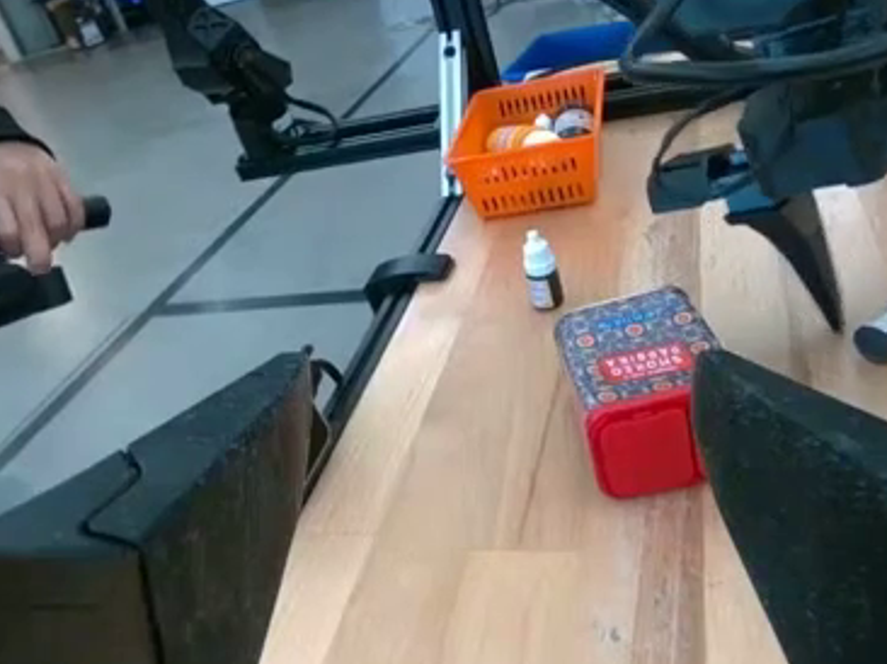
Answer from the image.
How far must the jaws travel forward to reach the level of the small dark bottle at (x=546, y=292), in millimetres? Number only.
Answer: 330
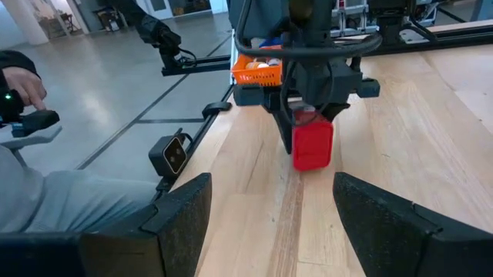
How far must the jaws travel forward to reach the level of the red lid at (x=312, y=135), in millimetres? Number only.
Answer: 183
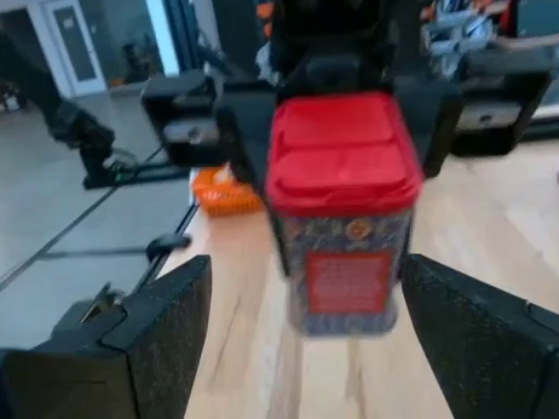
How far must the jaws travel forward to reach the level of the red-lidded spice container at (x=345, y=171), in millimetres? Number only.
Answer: 26
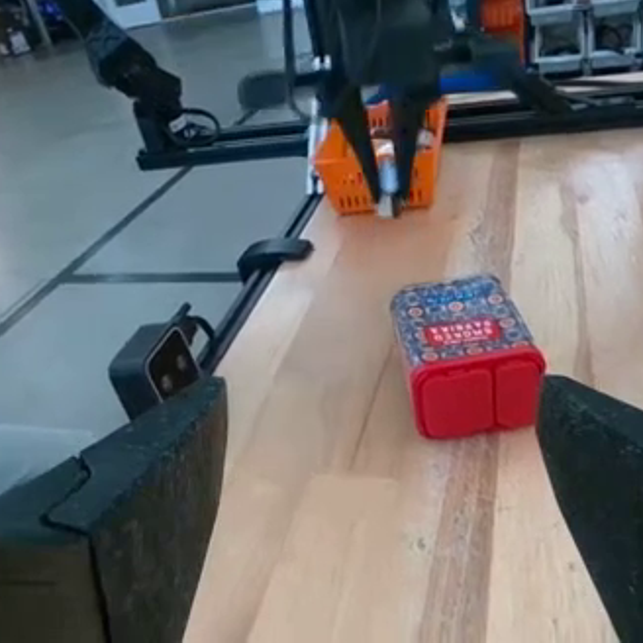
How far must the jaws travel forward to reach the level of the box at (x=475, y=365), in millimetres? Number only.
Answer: 180
